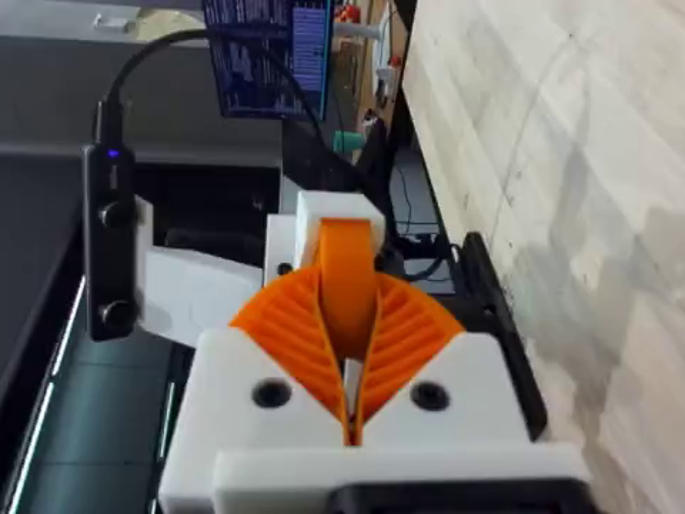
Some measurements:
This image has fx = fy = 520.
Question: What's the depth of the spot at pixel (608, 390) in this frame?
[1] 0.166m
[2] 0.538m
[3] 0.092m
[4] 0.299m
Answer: [4] 0.299m

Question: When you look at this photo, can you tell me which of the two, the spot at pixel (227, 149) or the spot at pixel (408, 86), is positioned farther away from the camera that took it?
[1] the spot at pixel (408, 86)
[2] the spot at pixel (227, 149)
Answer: [2] the spot at pixel (227, 149)

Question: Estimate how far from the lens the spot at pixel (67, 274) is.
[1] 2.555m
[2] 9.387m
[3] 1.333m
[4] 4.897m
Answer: [1] 2.555m

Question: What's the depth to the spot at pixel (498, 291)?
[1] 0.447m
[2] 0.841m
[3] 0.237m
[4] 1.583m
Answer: [1] 0.447m

